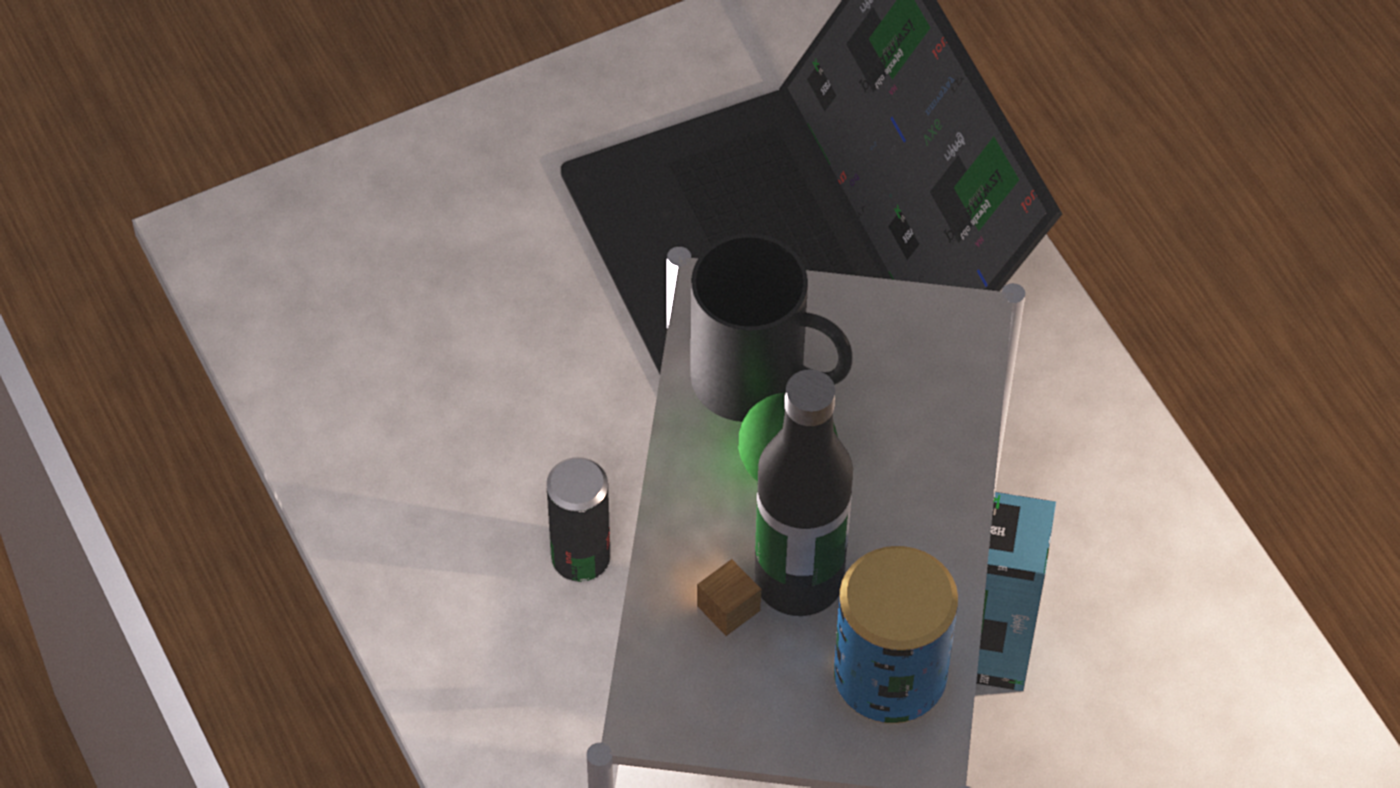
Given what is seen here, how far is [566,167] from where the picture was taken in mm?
3241

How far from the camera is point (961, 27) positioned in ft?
14.379

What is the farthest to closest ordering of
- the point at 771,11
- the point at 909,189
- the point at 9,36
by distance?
the point at 9,36
the point at 771,11
the point at 909,189

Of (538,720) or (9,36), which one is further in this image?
(9,36)

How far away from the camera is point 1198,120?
4.305m

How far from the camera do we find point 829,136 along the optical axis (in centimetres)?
323.3

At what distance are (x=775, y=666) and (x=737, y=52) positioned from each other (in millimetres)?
1222

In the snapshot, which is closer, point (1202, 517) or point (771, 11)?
point (1202, 517)

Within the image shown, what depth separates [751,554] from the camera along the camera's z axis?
2267 mm

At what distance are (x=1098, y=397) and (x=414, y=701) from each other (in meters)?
0.689

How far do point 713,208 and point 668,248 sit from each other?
6.3 cm

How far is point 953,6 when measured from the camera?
173.27 inches

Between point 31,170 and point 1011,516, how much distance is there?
1.851m

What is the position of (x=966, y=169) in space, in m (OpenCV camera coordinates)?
(0.242, -0.203, 3.081)

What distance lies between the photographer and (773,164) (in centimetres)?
324.3

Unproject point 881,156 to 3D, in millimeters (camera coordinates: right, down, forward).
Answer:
(169, -222, 3174)

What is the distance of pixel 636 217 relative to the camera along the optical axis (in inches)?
126.38
